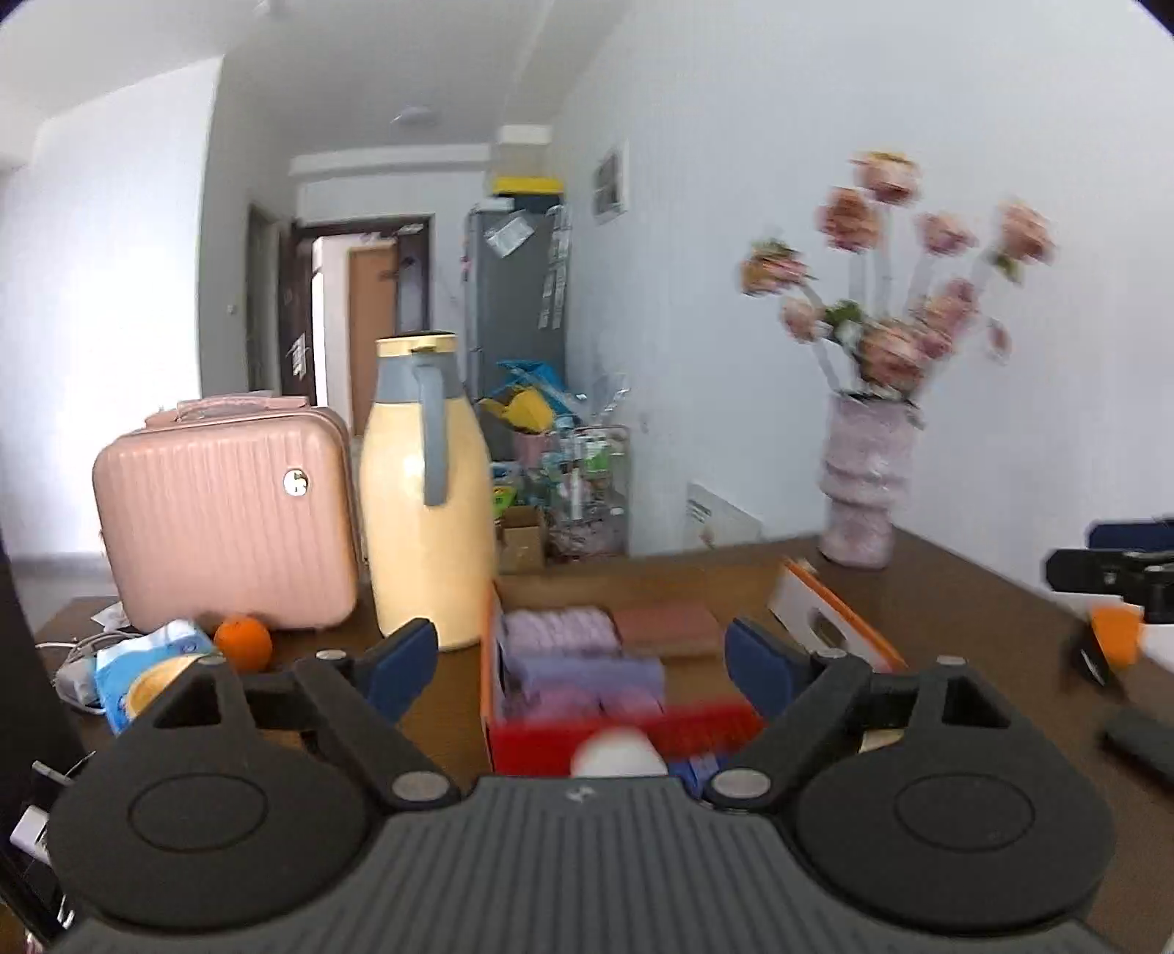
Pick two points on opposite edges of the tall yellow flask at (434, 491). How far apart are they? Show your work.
True size ~ 13.1 cm
Edges: (360, 496), (491, 488)
Size in the image = sqrt((491 - 360)**2 + (496 - 488)**2) = 131 px
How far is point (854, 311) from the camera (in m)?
0.560
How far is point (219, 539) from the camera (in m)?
0.474
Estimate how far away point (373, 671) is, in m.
0.108
